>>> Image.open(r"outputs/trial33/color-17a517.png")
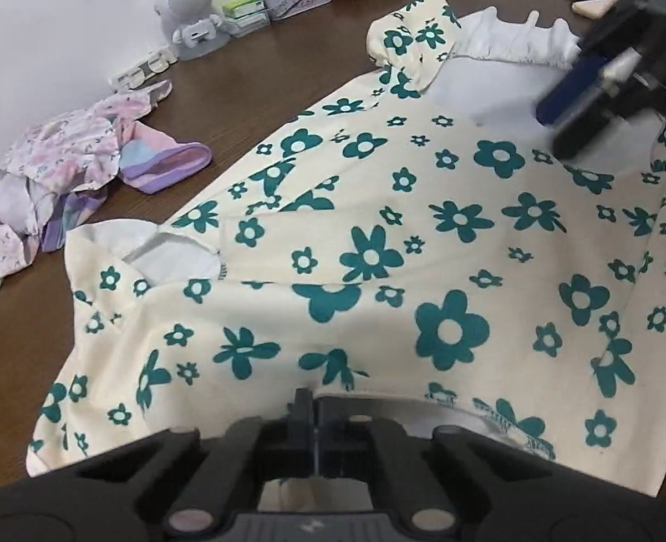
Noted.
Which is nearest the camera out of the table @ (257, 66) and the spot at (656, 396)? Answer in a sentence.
Of the table @ (257, 66) and the spot at (656, 396), the camera is closer to the spot at (656, 396).
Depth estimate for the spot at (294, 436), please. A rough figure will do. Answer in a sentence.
By my estimate, the spot at (294, 436) is 10 cm from the camera.
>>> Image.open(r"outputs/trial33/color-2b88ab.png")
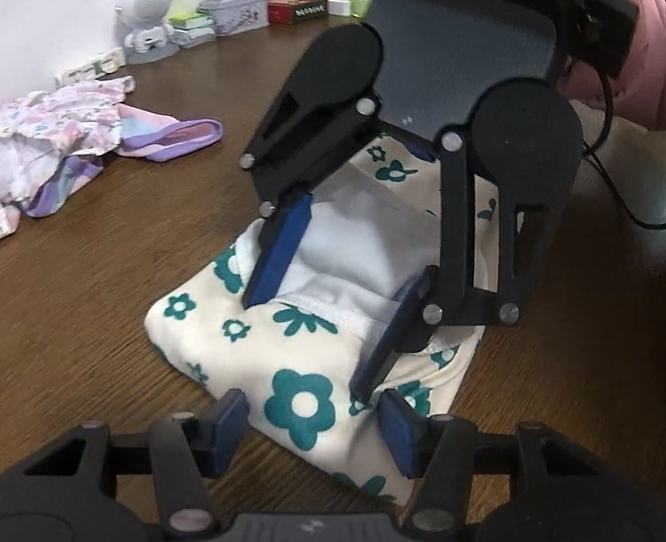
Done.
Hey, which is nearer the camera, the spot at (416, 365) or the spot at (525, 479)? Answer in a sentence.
Looking at the spot at (416, 365) and the spot at (525, 479), what sits nearer the lens is the spot at (525, 479).
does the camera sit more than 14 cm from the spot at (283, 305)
Yes.
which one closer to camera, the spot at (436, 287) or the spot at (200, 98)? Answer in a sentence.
In the depth comparison of the spot at (436, 287) and the spot at (200, 98), the closer one is the spot at (436, 287).
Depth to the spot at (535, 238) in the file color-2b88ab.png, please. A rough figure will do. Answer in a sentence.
The spot at (535, 238) in the file color-2b88ab.png is at a depth of 12 cm.
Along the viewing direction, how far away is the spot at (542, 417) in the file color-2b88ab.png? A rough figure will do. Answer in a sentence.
The estimated depth of the spot at (542, 417) in the file color-2b88ab.png from the camera is 17 cm.
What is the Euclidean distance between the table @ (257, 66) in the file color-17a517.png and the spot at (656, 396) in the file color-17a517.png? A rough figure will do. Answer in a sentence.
In the real scene, the table @ (257, 66) in the file color-17a517.png and the spot at (656, 396) in the file color-17a517.png are separated by 47 cm, point to point.
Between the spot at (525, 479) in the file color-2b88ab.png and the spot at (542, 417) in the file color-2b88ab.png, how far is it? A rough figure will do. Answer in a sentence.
Measured in 3D, the distance from the spot at (542, 417) in the file color-2b88ab.png to the spot at (525, 479) in the file color-2b88ab.png is 12 cm.
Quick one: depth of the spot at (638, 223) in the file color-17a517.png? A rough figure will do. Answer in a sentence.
The camera depth at the spot at (638, 223) in the file color-17a517.png is 18 cm.
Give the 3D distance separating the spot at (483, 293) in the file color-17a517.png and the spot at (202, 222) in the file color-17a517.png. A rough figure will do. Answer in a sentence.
In the real scene, the spot at (483, 293) in the file color-17a517.png and the spot at (202, 222) in the file color-17a517.png are separated by 17 cm, point to point.
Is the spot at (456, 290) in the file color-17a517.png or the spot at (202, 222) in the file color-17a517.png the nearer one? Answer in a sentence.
The spot at (456, 290) in the file color-17a517.png and the spot at (202, 222) in the file color-17a517.png differ in depth, and the closer of them is the spot at (456, 290) in the file color-17a517.png.
